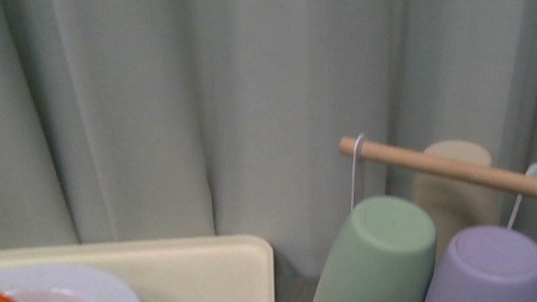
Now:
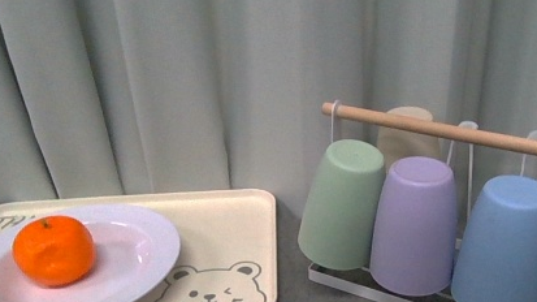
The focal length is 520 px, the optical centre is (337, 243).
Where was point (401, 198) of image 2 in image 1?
[467, 296]
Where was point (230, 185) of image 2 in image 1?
[215, 229]
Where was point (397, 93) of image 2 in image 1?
[434, 117]
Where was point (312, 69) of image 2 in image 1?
[323, 88]
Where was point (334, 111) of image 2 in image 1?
[357, 150]
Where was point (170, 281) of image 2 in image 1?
out of view
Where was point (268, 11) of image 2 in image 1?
[263, 9]
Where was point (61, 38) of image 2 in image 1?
out of view
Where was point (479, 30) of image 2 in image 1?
out of view
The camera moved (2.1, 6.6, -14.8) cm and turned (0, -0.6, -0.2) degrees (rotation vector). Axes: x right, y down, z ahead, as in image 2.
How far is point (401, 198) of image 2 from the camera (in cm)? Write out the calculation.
Match in image 1: (467, 296)
Lens distortion: small
Corrected for the turn = (467, 296) rotated by (0, 0.6, 0.2) degrees = (473, 297)
Shift in y = 297 − 198 = 99 px
Pixels from centre = 297 − 243 = 54 px
Depth = (focal length × move down − pixels from centre × move ahead) / shift = (520 × 6.6 − 54 × (-14.8)) / 99 = (3432 − (-799.2)) / 99 = 4231.2 / 99 = 42.7 cm
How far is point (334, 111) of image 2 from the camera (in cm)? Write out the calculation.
Match in image 1: (357, 150)
Lens distortion: small
Corrected for the turn = (357, 150) rotated by (0, 0.6, 0.2) degrees = (363, 150)
Shift in y = 150 − 111 = 39 px
Pixels from centre = 150 − 243 = -93 px
Depth = (focal length × move down − pixels from centre × move ahead) / shift = (520 × 6.6 − (-93) × (-14.8)) / 39 = (3432 − 1376.4) / 39 = 2055.6 / 39 = 52.7 cm
